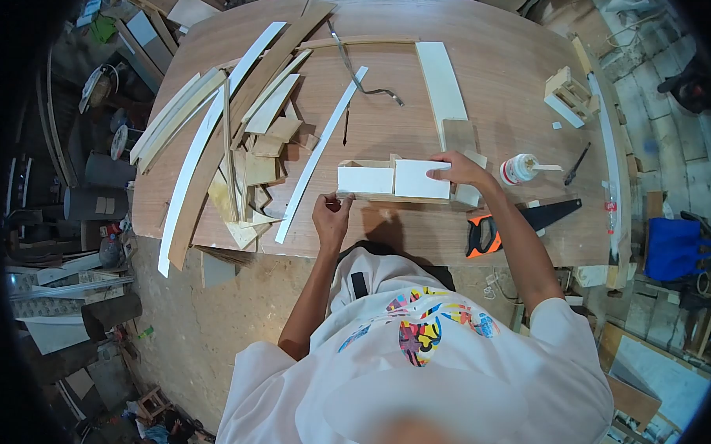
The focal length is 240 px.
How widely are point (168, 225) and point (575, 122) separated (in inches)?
65.35

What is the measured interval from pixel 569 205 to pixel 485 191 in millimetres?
567

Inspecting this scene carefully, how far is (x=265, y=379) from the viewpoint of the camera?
9.65 inches

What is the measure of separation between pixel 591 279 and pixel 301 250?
3.721 feet

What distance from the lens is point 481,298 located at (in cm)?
140.4

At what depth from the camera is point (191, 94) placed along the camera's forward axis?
71.5 centimetres

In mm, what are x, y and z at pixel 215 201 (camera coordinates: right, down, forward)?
(-479, -70, 726)

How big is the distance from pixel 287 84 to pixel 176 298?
192.9 cm

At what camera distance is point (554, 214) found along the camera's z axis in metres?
0.626

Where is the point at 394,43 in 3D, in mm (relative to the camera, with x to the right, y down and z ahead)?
(125, -639, 679)

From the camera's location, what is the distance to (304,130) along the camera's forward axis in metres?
0.702

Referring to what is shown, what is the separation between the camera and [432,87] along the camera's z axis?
0.660m

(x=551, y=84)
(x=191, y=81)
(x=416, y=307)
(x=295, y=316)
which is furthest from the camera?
(x=191, y=81)

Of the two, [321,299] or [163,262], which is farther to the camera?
[163,262]

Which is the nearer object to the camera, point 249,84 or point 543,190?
point 543,190

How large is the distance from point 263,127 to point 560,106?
107.5cm

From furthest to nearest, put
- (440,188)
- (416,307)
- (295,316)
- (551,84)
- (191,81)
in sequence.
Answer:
1. (191,81)
2. (551,84)
3. (440,188)
4. (295,316)
5. (416,307)

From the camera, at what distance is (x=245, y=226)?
2.283ft

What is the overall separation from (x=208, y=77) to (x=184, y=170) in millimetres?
390

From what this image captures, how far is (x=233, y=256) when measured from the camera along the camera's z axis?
139.2cm

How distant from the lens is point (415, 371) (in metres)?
0.216

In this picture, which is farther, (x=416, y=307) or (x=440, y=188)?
(x=440, y=188)

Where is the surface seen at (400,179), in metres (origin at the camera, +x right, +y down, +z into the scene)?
(0.095, -0.090, 0.507)
